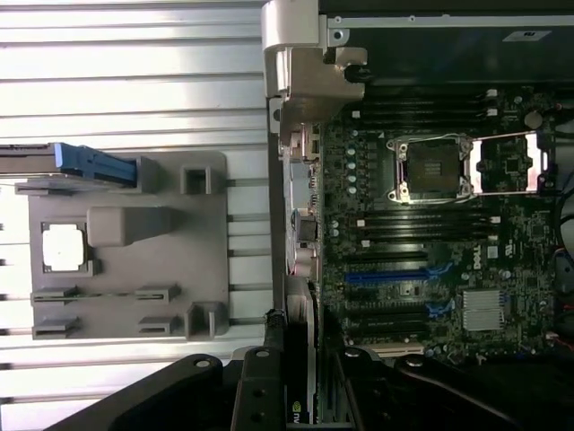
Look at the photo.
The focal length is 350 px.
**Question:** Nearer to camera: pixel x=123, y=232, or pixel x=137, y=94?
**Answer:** pixel x=123, y=232

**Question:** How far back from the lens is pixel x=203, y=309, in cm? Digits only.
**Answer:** 39.0

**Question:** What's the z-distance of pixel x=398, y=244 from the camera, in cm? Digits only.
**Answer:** 38.9

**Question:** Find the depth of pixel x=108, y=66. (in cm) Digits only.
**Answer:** 39.3

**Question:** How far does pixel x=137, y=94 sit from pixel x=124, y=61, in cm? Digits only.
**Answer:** 4.0

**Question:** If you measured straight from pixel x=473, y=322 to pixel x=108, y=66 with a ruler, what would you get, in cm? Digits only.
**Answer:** 49.9

